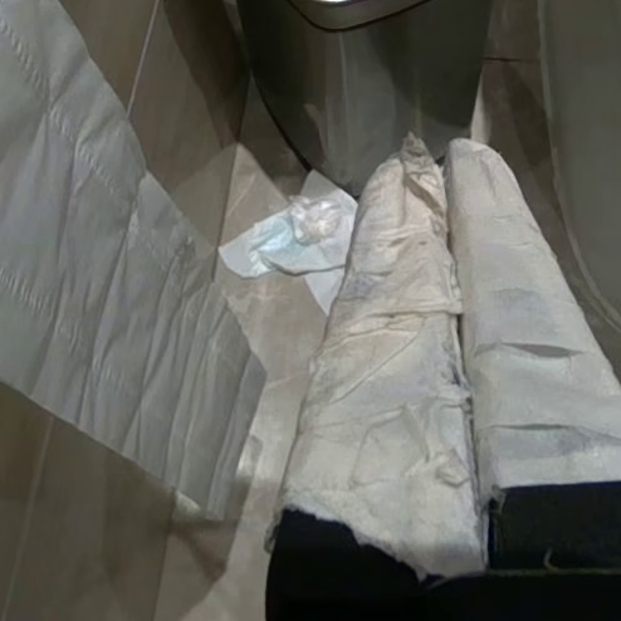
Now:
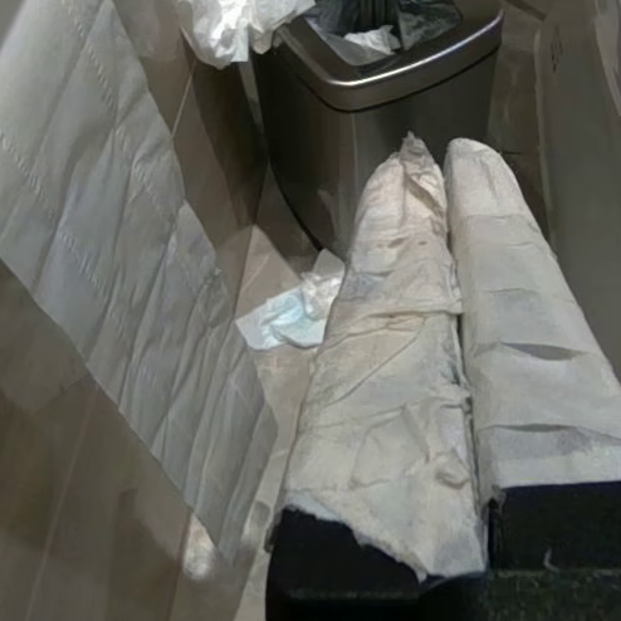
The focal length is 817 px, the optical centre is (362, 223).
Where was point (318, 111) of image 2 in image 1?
[301, 26]
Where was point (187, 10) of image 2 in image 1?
out of view
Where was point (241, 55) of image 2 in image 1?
out of view
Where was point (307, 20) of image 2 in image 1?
out of view
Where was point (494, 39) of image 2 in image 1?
out of view
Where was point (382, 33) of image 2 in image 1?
out of view
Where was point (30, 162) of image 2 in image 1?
out of view
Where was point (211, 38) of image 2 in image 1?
out of view
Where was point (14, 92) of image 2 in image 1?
out of view
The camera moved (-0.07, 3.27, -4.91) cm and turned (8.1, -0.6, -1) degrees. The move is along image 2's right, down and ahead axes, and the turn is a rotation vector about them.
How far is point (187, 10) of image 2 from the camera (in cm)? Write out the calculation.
Same point in image 1: out of view, so can't triangulate
Depth ≈ 61.1 cm
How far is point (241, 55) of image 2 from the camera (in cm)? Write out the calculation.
Same point in image 1: out of view, so can't triangulate
Depth ≈ 64.4 cm
